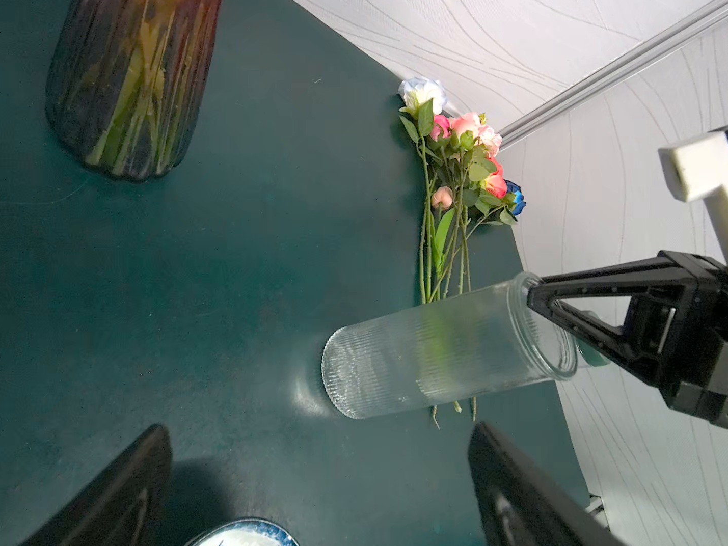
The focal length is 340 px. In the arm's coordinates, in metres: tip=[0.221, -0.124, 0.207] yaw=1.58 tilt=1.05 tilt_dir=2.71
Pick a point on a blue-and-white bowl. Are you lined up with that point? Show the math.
Blue-and-white bowl: pixel (244, 544)
Where the gripper would land if it went straight down: (150, 431)
Offset right in the image ≈ 0.064 m
Offset up in the image ≈ -0.064 m
Image right, in the arm's axes = (cos(yaw), sin(yaw)) = (cos(1.58), sin(1.58)) = (-0.009, 1.000)
Image up, in the arm's axes = (-sin(yaw), cos(yaw)) = (-1.000, -0.009)
Move = offset right × image right + offset up × image up = 0.064 × (-0.009, 1.000) + (-0.064) × (-1.000, -0.009) = (0.063, 0.065) m
Goal = tip + move = (0.221, -0.124) + (0.063, 0.065) = (0.284, -0.059) m
Distance to move = √(0.063² + 0.065²) = 0.091 m
Lined up (within 0.02 m)? 0.091 ≥ 0.02, so no
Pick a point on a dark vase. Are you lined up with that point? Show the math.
Dark vase: pixel (126, 81)
Where the gripper would land if it went straight down: (150, 431)
Offset right in the image ≈ -0.072 m
Offset up in the image ≈ 0.190 m
Image right, in the arm's axes = (cos(yaw), sin(yaw)) = (cos(1.58), sin(1.58)) = (-0.009, 1.000)
Image up, in the arm's axes = (-sin(yaw), cos(yaw)) = (-1.000, -0.009)
Move = offset right × image right + offset up × image up = -0.072 × (-0.009, 1.000) + 0.190 × (-1.000, -0.009) = (-0.189, -0.074) m
Goal = tip + move = (0.221, -0.124) + (-0.189, -0.074) = (0.032, -0.198) m
Distance to move = √((-0.189)² + (-0.074)²) = 0.203 m
Lined up (within 0.02 m)? 0.203 ≥ 0.02, so no
